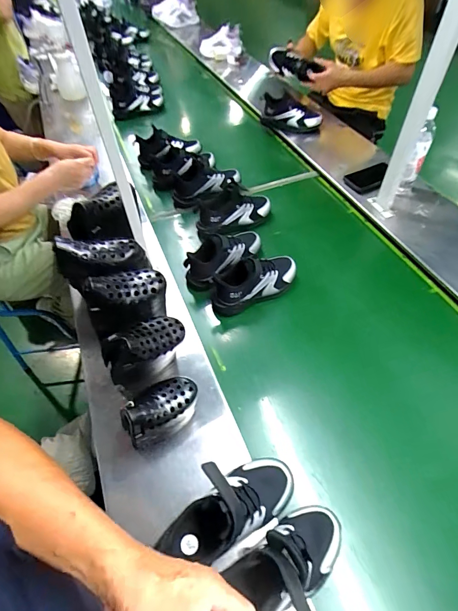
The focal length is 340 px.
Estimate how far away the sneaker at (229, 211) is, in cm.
93.8
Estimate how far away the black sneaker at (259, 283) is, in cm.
77.5
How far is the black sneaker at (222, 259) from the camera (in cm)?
83.7
